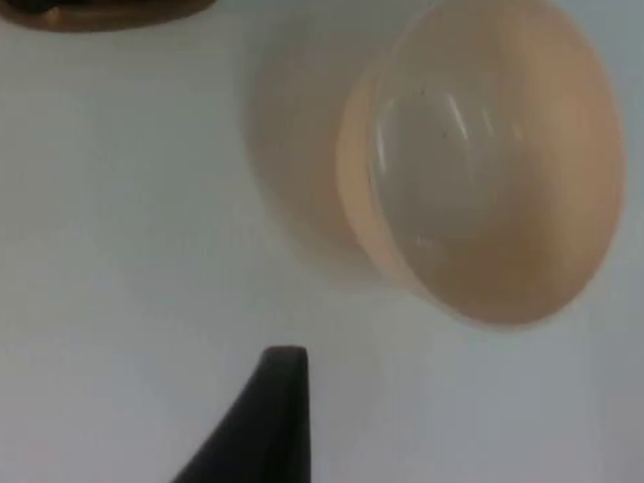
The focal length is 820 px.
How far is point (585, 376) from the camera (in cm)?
45.8
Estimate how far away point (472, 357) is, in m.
0.417
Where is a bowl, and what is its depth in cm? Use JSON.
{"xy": [480, 157], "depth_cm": 41.5}
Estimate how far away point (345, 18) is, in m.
0.389
